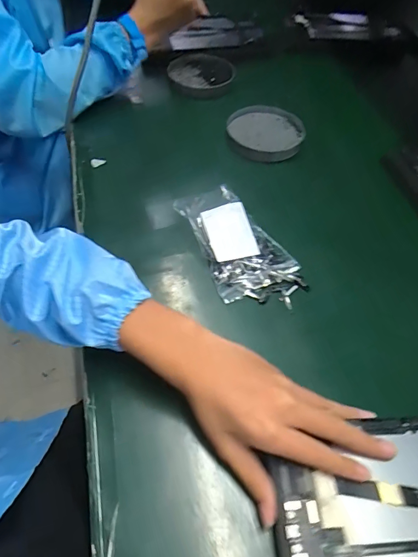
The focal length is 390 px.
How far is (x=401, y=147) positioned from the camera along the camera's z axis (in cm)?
62.6

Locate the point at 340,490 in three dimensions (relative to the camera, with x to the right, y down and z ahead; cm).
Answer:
(9.8, 15.8, 29.0)

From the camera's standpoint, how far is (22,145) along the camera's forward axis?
2.357 feet

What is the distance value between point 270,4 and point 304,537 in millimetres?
1543

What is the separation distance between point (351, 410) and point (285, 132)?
1.412 feet

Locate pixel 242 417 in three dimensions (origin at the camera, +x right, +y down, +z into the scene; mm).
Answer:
(24, 100, 278)

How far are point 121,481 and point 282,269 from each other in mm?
264

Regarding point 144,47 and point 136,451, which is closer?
point 136,451

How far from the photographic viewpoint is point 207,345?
1.027ft

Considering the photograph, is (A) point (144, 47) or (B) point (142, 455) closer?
(B) point (142, 455)

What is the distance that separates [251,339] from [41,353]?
0.970m

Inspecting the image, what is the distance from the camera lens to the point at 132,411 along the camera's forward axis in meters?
0.342

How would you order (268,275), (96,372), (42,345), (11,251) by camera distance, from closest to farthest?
(11,251), (96,372), (268,275), (42,345)

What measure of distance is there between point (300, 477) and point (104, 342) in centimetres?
18.5

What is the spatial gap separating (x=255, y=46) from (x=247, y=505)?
2.587 feet

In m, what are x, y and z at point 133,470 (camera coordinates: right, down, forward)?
(-0.062, 0.158, 0.316)

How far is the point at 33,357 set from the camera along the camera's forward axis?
3.830 feet

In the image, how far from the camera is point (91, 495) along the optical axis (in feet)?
0.973

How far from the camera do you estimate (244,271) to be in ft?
1.400

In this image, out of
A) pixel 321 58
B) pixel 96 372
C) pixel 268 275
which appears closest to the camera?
pixel 96 372

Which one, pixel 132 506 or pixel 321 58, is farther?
pixel 321 58

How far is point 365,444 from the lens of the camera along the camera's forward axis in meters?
0.300

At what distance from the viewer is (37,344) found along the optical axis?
1.171m
